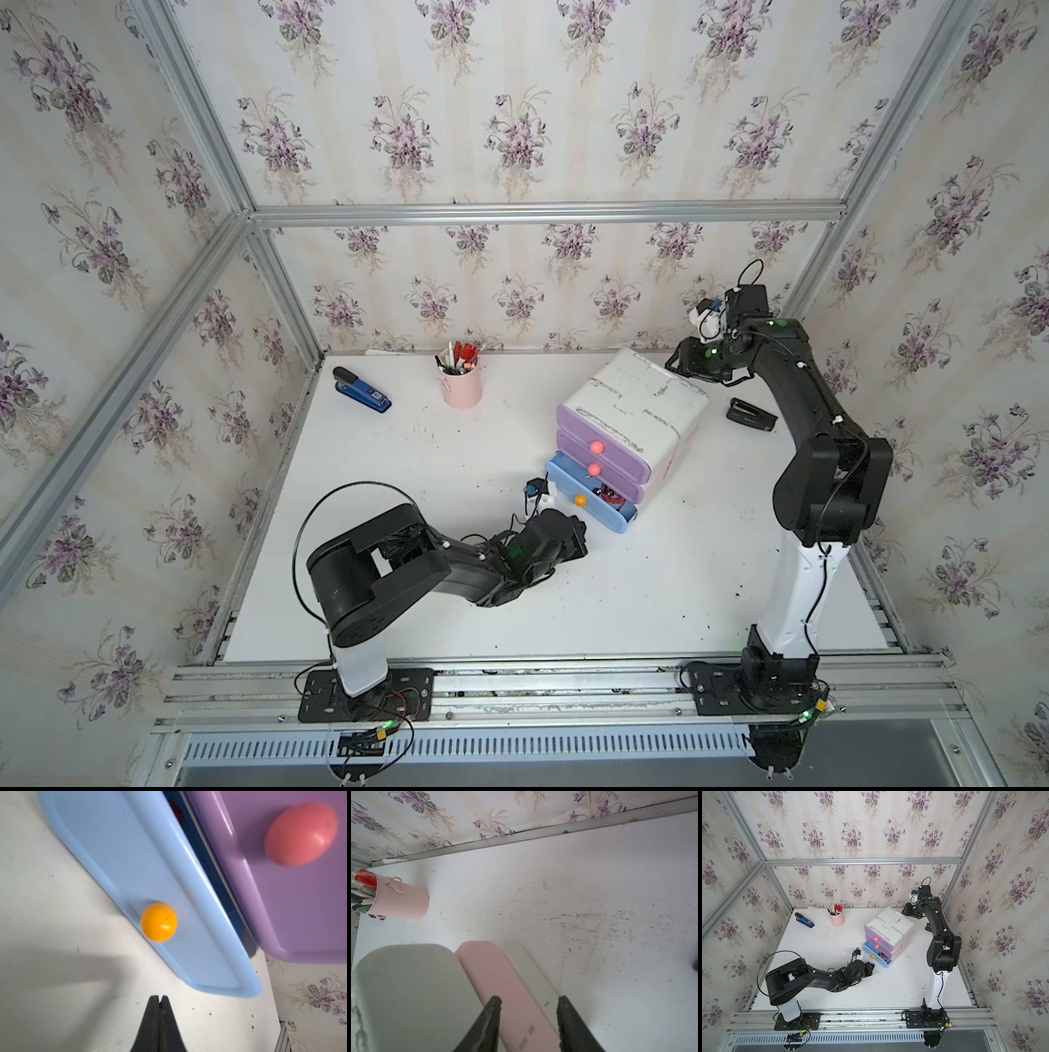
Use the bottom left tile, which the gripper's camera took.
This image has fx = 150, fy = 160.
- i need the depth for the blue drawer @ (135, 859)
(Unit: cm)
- 8.0cm
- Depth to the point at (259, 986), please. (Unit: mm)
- 119mm
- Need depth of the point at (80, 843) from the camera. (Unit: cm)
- 8.4cm
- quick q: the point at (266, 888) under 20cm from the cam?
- yep
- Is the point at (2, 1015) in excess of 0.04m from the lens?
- yep
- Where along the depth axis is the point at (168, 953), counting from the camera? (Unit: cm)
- 13.1cm
